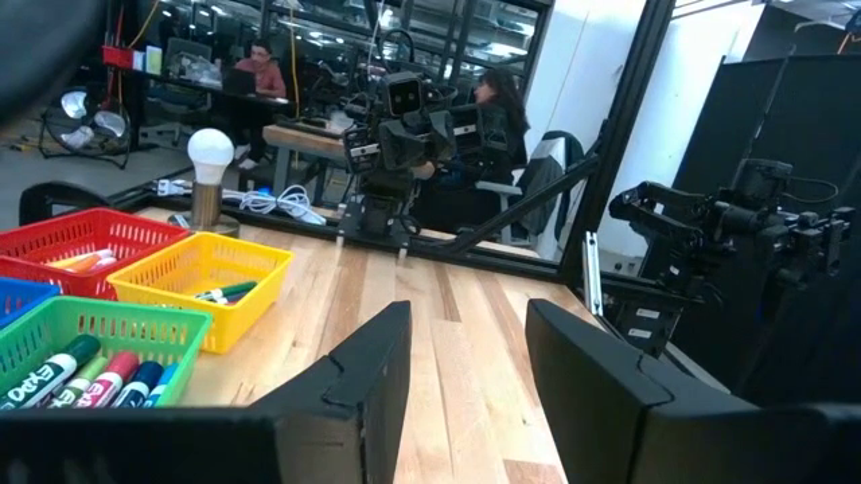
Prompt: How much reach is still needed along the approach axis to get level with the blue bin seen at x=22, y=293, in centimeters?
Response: 19.7 cm

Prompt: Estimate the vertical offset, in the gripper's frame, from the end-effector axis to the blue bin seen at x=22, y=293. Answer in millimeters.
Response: down 90 mm

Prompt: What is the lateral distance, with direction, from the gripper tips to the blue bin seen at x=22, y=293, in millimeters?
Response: left 322 mm

